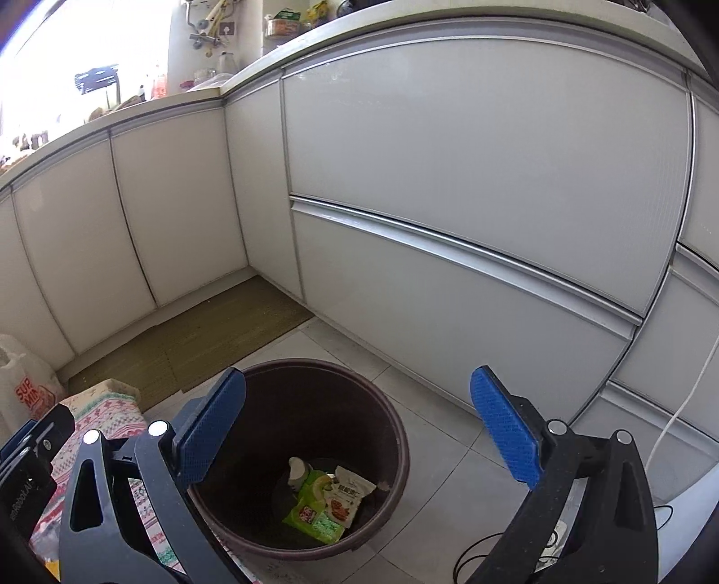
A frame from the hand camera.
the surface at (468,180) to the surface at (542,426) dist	33 centimeters
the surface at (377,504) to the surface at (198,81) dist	161 centimeters
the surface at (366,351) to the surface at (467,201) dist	52 centimeters
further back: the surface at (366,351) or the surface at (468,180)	the surface at (366,351)
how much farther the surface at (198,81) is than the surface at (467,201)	49 centimeters
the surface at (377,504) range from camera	37 centimeters
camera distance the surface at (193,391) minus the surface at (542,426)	56 centimeters
